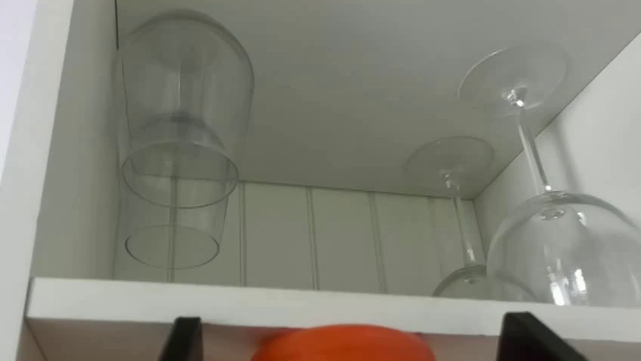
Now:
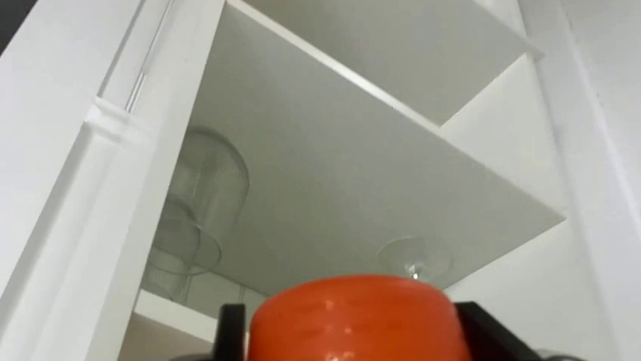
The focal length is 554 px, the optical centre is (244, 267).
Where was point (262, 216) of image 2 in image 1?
[295, 98]
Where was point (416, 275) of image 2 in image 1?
[520, 101]
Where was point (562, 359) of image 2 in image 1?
on the gripper
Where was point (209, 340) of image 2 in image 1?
[166, 321]
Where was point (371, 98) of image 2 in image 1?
out of view
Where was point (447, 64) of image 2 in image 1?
out of view
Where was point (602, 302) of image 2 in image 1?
out of view
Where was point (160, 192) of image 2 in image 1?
[46, 122]
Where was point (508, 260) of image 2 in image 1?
out of view
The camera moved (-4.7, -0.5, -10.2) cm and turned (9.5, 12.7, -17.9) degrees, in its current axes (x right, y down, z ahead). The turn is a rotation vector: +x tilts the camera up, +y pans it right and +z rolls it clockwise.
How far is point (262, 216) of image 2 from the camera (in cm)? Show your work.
Same point in image 1: (295, 98)
Lens distortion: small
Corrected for the turn = (295, 98) rotated by (-9.5, -12.7, 17.9) degrees = (208, 198)
Shift in x = 208 - 262 = -54 px
Pixels from centre = 208 - 244 = -36 px
Depth = (focal length · move right - pixels from centre · move ahead) / shift = (554 · (-4.7) - (-36) · (-10.2)) / (-54) = (-2603.8 - 367.2) / (-54) = -2971 / (-54) = 55.0 cm
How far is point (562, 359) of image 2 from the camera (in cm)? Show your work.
Same point in image 1: it moves with the camera, so can't triangulate
Estimated depth ≈ 12.3 cm
